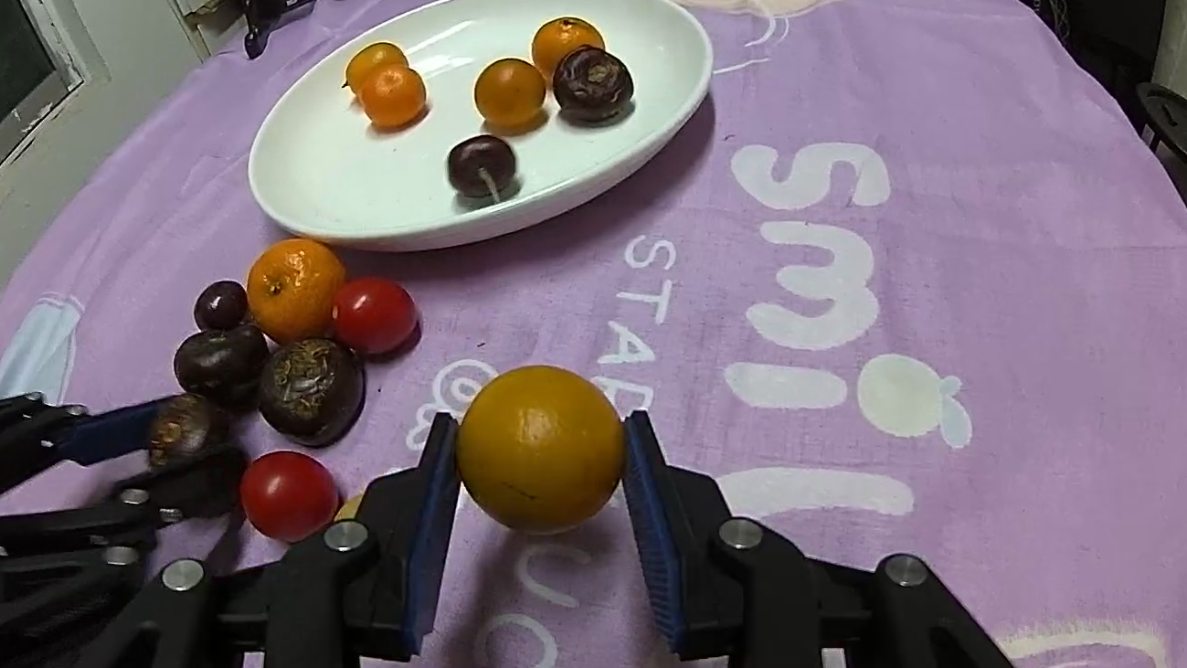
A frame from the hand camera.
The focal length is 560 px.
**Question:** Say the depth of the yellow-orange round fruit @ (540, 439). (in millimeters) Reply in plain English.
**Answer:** Seen from the camera, the yellow-orange round fruit @ (540, 439) lies at a depth of 105mm.

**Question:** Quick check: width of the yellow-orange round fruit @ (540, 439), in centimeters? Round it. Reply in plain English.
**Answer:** Measured across, the yellow-orange round fruit @ (540, 439) comes to 3cm.

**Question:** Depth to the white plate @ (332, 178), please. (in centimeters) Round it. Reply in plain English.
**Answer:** The estimated depth of the white plate @ (332, 178) from the camera is 29cm.

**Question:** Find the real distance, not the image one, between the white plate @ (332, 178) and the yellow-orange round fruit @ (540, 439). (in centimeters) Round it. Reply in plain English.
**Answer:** From the white plate @ (332, 178) to the yellow-orange round fruit @ (540, 439) it is 24cm.

